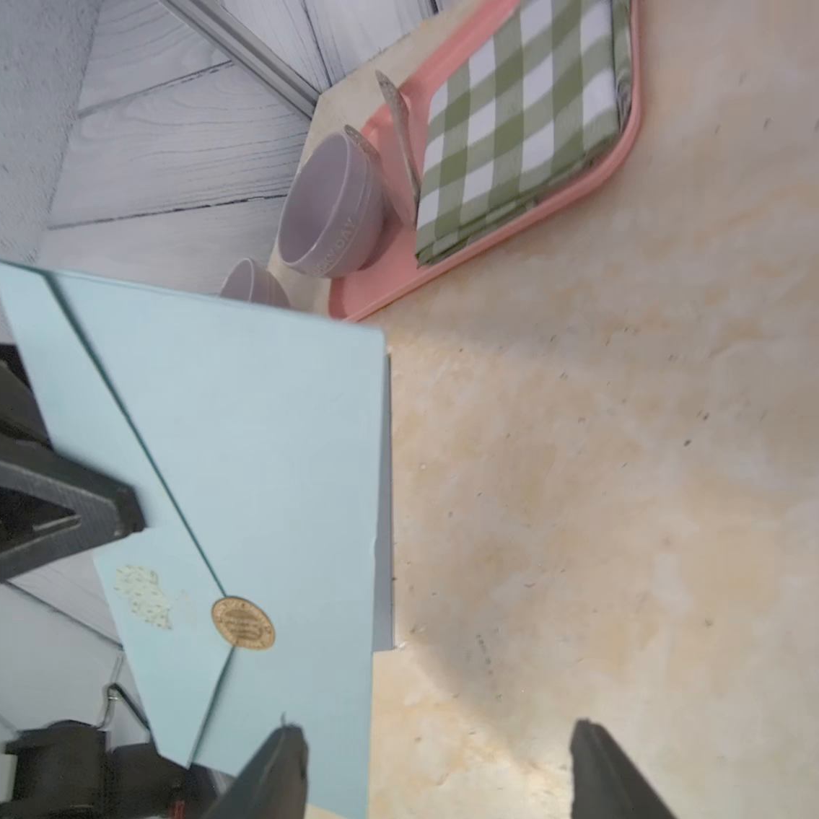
Swiping the gold seal seen at (243,623) away from the gripper: right or left, from the camera's view?
left
For a grab at the centre of this view, which way should the robot correct to get the gold seal seen at (243,623), right or left?
left
